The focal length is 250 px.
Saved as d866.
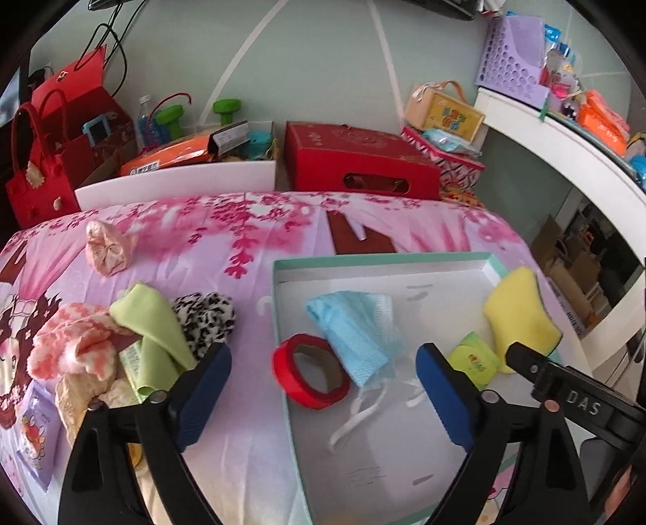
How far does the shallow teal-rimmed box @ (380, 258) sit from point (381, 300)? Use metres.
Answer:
0.058 meters.
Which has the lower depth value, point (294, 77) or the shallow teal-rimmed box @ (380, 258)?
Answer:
The shallow teal-rimmed box @ (380, 258).
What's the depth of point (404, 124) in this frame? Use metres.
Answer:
0.621 meters.
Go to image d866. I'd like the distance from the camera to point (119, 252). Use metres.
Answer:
0.207 meters.
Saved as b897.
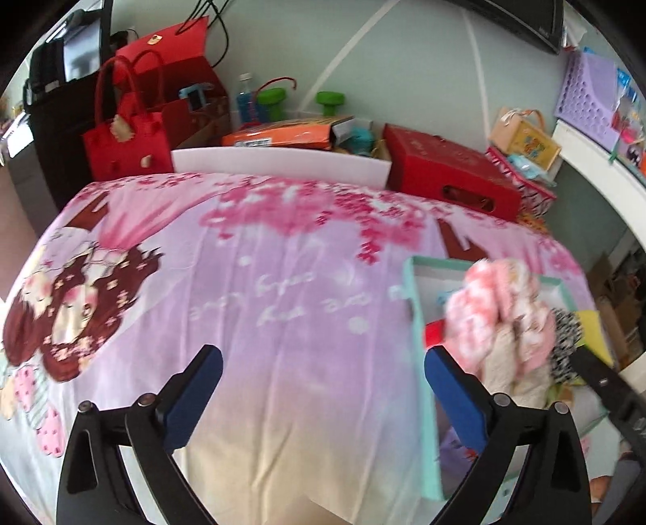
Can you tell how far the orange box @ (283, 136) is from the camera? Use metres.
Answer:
0.391 meters.
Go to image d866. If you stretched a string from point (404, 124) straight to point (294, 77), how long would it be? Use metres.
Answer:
0.354 meters.
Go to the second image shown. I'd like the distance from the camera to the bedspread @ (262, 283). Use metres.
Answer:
0.240 meters.
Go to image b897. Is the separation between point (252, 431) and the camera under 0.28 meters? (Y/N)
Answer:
Y.
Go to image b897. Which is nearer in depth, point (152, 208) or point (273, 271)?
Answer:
Point (273, 271).
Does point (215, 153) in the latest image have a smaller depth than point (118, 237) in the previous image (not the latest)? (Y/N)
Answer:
N.
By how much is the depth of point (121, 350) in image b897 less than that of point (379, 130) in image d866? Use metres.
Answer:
0.467 meters.
